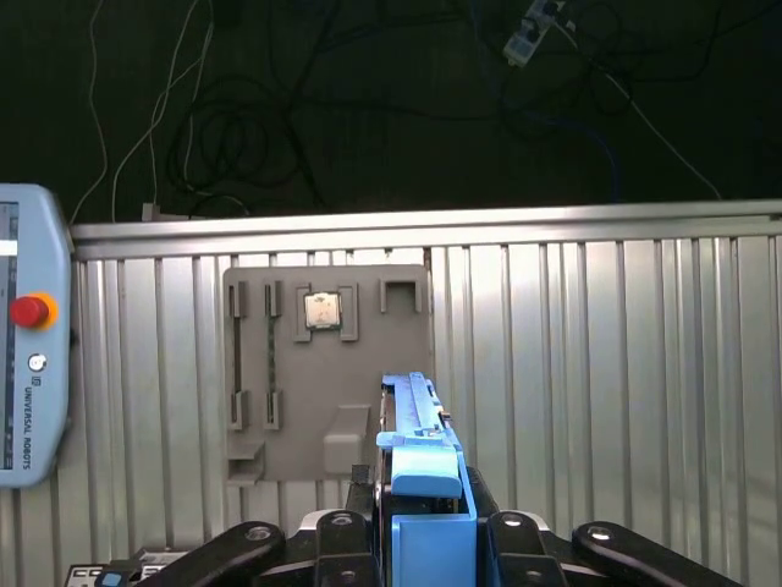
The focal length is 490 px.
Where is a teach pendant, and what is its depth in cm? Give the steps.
Pixel: (25, 355)
Edges: (36, 185), (36, 483)
Size in the image = 483 - 185 = 298 px
Real size ≈ 28.8 cm
Depth = focal length * real size / size in the image = 490 * 28.8 / 298 = 47.4 cm
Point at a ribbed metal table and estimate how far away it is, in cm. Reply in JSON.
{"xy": [587, 368], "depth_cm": 49.7}
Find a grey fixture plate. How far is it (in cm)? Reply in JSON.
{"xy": [324, 368], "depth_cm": 48.5}
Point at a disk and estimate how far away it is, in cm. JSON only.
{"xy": [422, 433], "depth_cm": 15.4}
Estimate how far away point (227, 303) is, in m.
0.465
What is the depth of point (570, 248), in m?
0.496
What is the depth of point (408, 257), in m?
0.495
